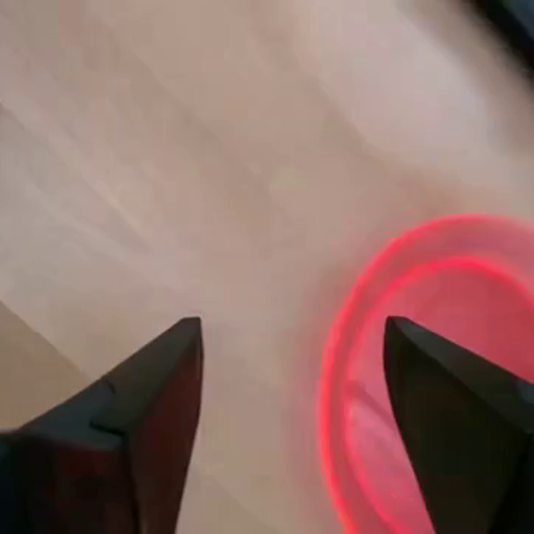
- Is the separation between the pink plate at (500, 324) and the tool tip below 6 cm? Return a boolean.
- False
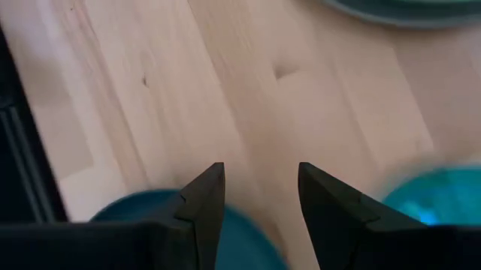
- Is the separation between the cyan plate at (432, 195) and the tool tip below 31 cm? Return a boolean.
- True
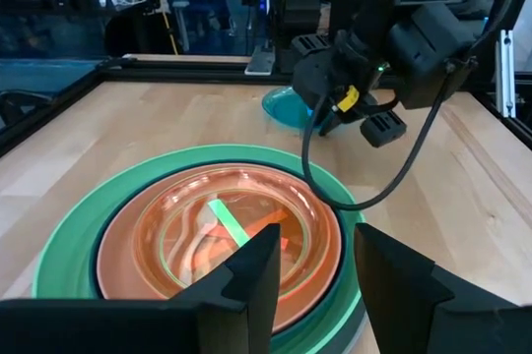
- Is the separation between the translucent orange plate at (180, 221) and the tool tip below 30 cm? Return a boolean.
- True
